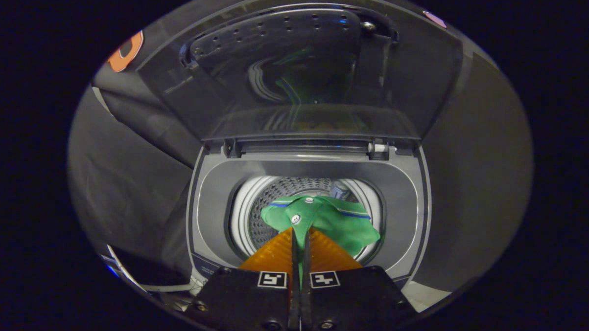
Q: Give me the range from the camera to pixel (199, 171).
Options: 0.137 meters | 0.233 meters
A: 0.233 meters
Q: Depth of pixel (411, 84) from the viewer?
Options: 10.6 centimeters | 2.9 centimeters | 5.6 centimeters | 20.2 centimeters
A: 10.6 centimeters
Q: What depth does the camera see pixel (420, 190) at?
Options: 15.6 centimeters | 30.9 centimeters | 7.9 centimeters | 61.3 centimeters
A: 15.6 centimeters
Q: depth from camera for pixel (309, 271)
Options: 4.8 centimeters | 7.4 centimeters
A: 7.4 centimeters
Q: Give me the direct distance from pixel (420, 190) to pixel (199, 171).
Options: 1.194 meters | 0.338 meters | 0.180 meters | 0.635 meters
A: 0.338 meters
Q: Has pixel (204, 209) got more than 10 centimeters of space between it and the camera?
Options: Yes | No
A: Yes
